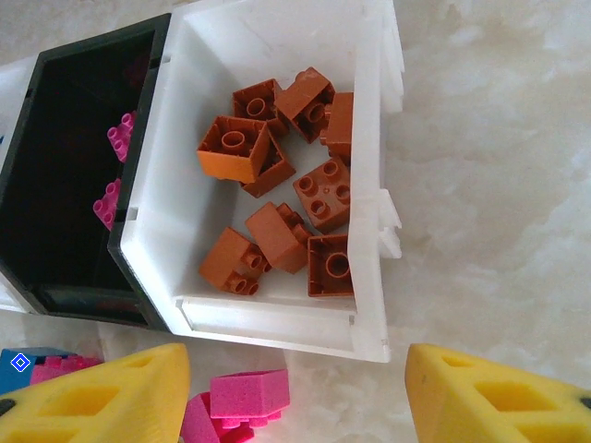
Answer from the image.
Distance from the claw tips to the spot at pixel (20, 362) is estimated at 251 mm.
